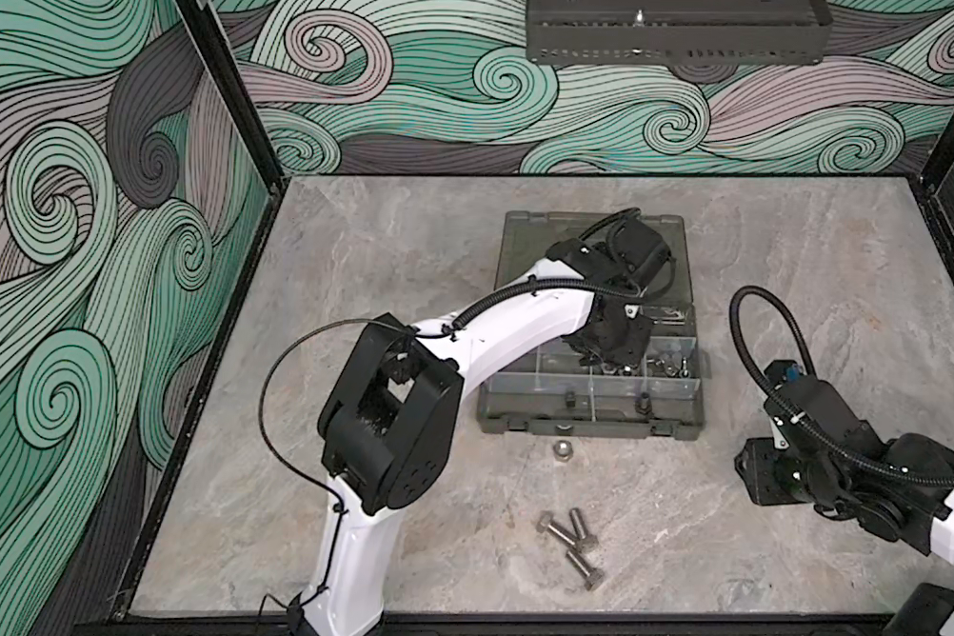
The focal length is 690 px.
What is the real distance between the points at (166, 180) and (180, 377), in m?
0.282
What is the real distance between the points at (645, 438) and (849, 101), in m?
0.665
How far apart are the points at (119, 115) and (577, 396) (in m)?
0.687
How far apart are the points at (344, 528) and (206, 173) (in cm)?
70.6
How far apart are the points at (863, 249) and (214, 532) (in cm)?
101.9
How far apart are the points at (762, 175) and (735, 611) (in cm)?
72.9
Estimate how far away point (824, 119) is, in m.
1.189
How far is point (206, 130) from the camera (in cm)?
106.1
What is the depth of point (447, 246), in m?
1.147
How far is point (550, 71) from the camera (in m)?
1.118
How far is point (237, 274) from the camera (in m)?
1.157
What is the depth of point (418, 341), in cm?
53.8
